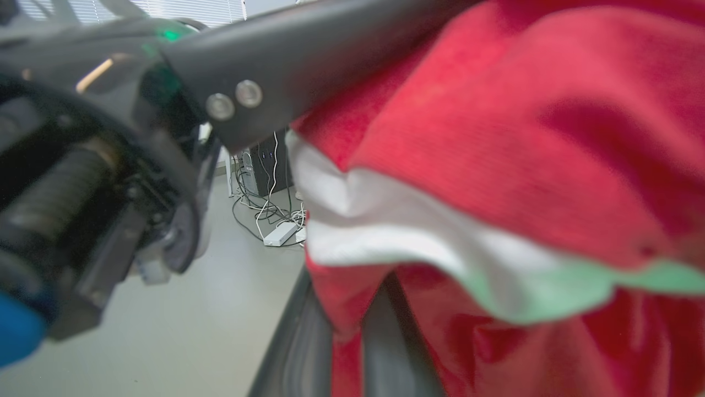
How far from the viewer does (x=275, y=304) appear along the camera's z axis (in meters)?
0.916

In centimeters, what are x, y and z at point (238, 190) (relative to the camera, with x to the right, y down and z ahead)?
(-80.8, -5.0, 197.5)

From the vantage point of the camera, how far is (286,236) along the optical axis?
1.356m

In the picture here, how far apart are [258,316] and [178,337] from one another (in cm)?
24.1

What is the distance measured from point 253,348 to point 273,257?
479 mm

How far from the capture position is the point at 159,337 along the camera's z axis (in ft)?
2.678

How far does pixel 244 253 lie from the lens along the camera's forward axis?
4.129ft

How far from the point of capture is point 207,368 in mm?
702

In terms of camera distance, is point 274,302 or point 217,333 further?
point 274,302

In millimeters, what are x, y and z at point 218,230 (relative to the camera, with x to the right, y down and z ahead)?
(-729, 188, 1508)

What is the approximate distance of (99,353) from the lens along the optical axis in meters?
0.772

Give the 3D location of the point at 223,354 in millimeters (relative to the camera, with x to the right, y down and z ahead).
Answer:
(-348, 438, 740)

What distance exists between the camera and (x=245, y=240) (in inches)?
54.13

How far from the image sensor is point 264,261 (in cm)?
117.0

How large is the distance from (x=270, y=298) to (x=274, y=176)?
1.042 m

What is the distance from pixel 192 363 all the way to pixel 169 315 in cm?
27.2

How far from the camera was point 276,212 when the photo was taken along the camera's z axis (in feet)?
5.341

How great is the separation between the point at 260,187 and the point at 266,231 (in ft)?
1.597

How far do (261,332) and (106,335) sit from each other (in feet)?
1.752
